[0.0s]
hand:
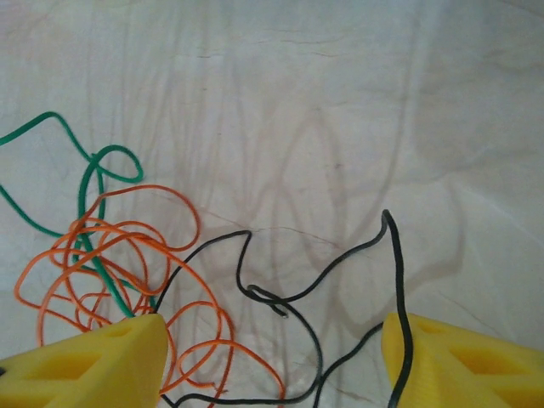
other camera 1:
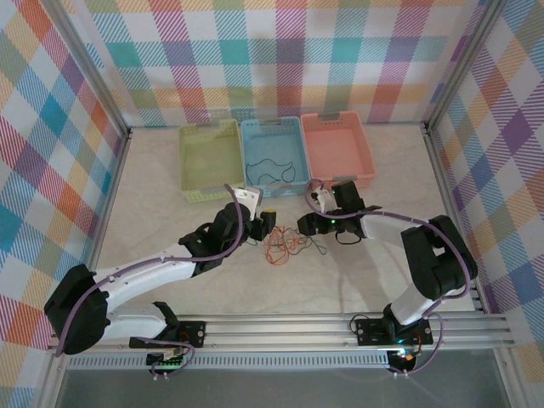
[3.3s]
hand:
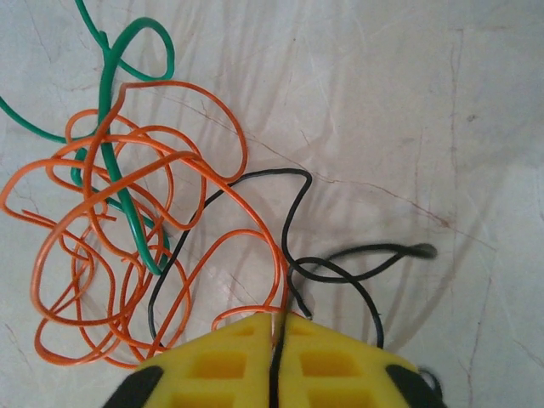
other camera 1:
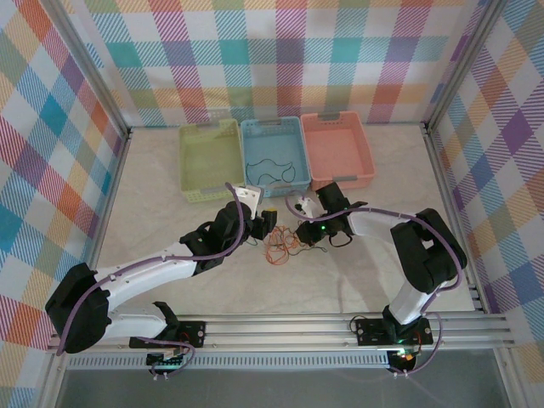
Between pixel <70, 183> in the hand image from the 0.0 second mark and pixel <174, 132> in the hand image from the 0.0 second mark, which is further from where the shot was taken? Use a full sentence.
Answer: When pixel <174, 132> in the hand image from the 0.0 second mark and pixel <70, 183> in the hand image from the 0.0 second mark are compared by camera distance, the farther is pixel <70, 183> in the hand image from the 0.0 second mark.
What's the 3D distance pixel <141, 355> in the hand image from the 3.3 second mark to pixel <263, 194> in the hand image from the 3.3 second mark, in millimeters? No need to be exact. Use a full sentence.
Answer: The actual distance between pixel <141, 355> in the hand image from the 3.3 second mark and pixel <263, 194> in the hand image from the 3.3 second mark is close to 86 millimeters.
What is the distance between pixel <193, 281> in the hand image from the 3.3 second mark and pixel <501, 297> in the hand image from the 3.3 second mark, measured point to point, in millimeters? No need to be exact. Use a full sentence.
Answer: From pixel <193, 281> in the hand image from the 3.3 second mark to pixel <501, 297> in the hand image from the 3.3 second mark it is 103 millimeters.
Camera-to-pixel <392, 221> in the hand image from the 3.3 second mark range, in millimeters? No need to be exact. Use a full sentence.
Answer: The camera is separated from pixel <392, 221> in the hand image from the 3.3 second mark by 103 millimeters.
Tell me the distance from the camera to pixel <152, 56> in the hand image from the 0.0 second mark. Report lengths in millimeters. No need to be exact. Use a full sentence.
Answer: The distance from the camera to pixel <152, 56> in the hand image from the 0.0 second mark is 206 millimeters.
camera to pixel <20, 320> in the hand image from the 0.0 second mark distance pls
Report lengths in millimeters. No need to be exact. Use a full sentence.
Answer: Pixel <20, 320> in the hand image from the 0.0 second mark sits 242 millimeters from the camera.
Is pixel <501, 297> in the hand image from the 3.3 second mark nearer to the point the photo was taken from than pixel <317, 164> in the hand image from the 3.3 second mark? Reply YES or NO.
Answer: YES.
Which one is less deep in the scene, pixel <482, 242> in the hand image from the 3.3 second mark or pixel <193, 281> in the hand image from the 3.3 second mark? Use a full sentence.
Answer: Weighing pixel <482, 242> in the hand image from the 3.3 second mark against pixel <193, 281> in the hand image from the 3.3 second mark for camera distance, the nearer is pixel <482, 242> in the hand image from the 3.3 second mark.
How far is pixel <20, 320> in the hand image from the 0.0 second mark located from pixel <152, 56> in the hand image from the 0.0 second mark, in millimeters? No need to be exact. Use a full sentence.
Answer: Going straight from pixel <20, 320> in the hand image from the 0.0 second mark to pixel <152, 56> in the hand image from the 0.0 second mark covers 210 millimeters.
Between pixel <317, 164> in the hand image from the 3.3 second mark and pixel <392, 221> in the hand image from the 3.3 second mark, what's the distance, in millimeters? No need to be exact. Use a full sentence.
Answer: Pixel <317, 164> in the hand image from the 3.3 second mark and pixel <392, 221> in the hand image from the 3.3 second mark sit about 31 millimeters from each other.
